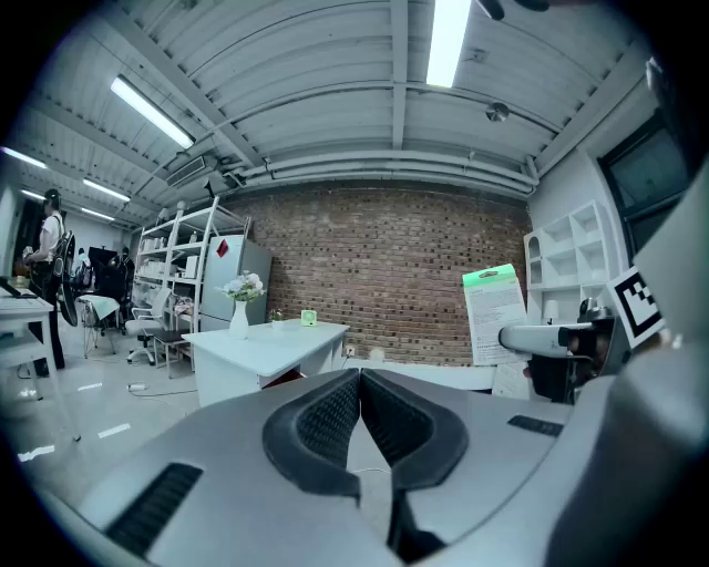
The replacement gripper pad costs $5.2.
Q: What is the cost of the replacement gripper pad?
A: The replacement gripper pad costs $5.2.
Q: What's the z-distance of the box seen at (495, 313) from the camera in m?
A: 0.18 m
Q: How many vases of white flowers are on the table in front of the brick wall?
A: There is one vase of white flowers on the table.
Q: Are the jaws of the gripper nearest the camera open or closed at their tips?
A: The jaws are closed, with their tips together.
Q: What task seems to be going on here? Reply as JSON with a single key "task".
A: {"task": "handling a flat white and green package with a robot gripper"}
